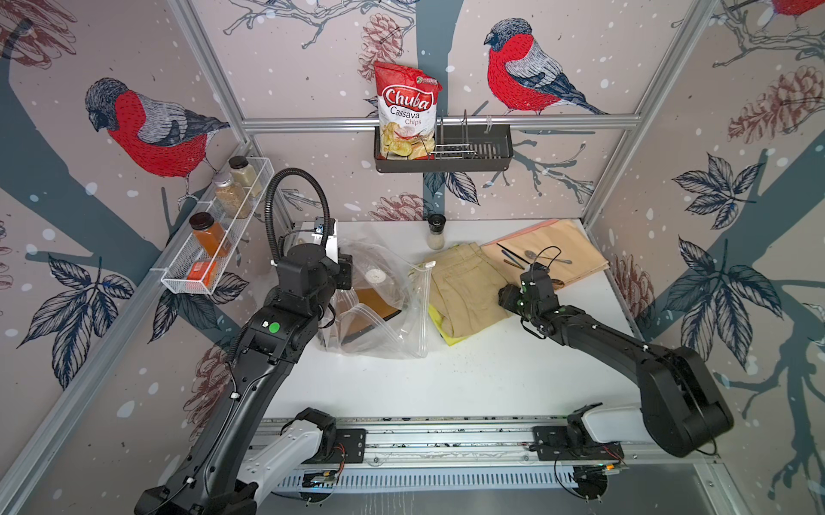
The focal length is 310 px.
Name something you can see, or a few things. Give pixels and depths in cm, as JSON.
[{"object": "black lid pepper grinder", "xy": [436, 221], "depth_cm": 107.8}]
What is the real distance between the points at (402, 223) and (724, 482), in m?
1.137
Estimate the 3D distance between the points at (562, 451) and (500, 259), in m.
0.586
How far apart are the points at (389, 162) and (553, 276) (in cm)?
66.1
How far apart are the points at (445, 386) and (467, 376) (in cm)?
6.7
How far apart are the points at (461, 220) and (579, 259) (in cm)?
45.6
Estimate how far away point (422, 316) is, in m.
0.903
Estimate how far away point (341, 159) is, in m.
1.091
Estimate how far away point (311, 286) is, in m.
0.481
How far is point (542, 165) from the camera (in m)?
1.131
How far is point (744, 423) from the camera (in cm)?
67.2
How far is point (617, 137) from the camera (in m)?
1.036
